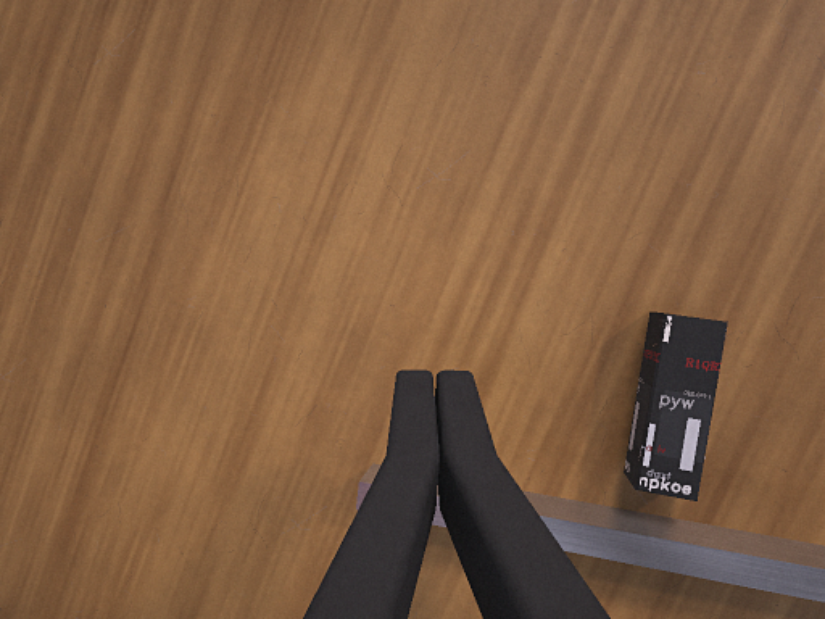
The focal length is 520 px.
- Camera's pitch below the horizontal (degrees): 80°
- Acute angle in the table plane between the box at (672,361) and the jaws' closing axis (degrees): 83°
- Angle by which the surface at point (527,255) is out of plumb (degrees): 90°
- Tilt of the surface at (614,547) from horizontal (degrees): 0°
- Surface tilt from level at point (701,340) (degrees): 0°
